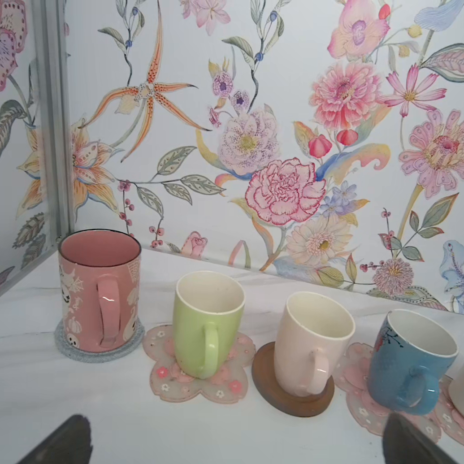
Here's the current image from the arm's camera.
Q: how far are the fingertips from the blue handle at [425, 406]? In inches, please.
Answer: approximately 14.2 in
For the blue cup, what's the left/right correction for the gripper? In inches, please.
Answer: right by 8.2 in
Still short of the blue cup after the jaws advance 3.8 in straight ahead? Answer yes or no.
Answer: yes
